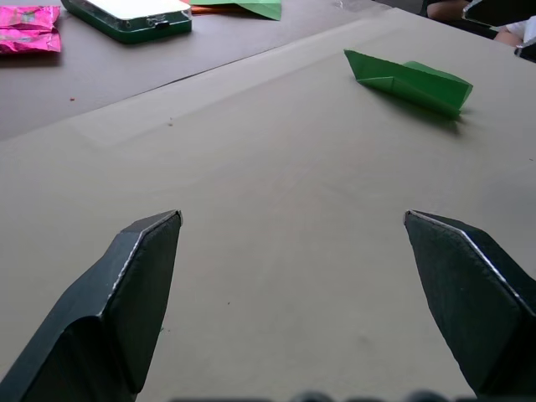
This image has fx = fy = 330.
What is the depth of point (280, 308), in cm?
16.9
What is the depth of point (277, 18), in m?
0.495
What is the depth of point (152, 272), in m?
0.076
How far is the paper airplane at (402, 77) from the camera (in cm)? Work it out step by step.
True size ≈ 13.6 cm
Opposite edges: (345, 56), (464, 101)
Size in the image = sqrt((464 - 345)^2 + (101 - 56)^2) = 127 px
Depth = focal length * true size / size in the image = 330 * 13.6 / 127 = 35.3 cm
